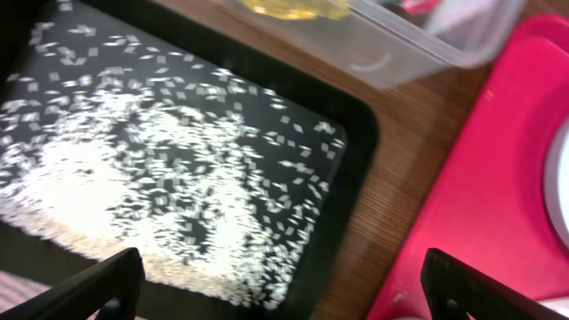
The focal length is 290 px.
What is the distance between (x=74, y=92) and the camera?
0.207 metres

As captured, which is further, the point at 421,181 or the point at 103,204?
the point at 421,181

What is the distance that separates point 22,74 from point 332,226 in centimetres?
24.7

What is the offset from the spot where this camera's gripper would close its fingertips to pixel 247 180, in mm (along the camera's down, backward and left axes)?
(-18, -130, 28)

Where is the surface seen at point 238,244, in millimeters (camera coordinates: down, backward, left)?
(64, -224, 36)

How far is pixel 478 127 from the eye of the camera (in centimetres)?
26.1

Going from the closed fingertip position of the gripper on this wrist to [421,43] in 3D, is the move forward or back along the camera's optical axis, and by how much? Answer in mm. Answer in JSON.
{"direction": "forward", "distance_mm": 52}

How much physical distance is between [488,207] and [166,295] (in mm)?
281

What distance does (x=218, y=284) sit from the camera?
22.0cm

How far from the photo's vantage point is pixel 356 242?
24.3cm

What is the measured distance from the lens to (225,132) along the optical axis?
223 millimetres

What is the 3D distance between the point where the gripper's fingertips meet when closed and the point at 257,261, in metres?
0.140

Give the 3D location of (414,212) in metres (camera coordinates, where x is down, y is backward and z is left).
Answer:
(0.045, -0.252, -0.114)

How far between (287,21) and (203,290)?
21.5 cm

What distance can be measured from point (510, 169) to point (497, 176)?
1.6cm

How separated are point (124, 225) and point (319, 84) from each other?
0.174 m

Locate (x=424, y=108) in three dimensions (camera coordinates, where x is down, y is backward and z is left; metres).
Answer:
(-0.046, -0.256, -0.124)

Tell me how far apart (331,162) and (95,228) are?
0.602ft

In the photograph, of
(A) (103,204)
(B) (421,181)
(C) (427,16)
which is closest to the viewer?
(A) (103,204)

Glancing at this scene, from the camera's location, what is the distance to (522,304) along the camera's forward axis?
6.0cm

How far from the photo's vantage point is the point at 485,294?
0.218ft

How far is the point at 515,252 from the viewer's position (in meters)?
0.264

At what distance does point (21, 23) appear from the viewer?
0.198 metres

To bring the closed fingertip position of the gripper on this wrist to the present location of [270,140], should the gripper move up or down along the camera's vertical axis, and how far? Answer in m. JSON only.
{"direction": "up", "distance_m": 0.050}

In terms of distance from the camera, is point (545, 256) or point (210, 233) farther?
point (545, 256)

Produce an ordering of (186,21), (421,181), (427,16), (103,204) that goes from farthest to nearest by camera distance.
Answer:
(421,181) → (427,16) → (103,204) → (186,21)

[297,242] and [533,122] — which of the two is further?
[533,122]
